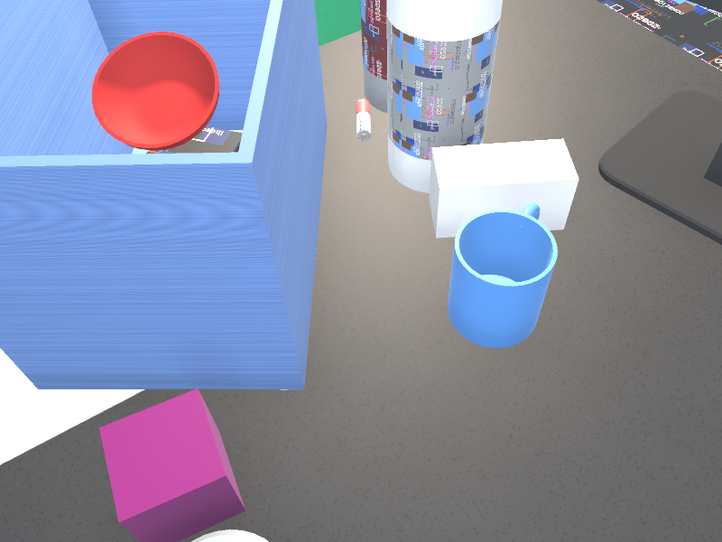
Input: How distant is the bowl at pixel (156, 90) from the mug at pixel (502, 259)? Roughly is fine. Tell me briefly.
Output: The mug at pixel (502, 259) and the bowl at pixel (156, 90) sit about 31cm from each other.
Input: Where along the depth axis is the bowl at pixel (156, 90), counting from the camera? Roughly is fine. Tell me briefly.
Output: The distance between the lens and the bowl at pixel (156, 90) is 52cm.
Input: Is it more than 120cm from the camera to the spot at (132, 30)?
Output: no
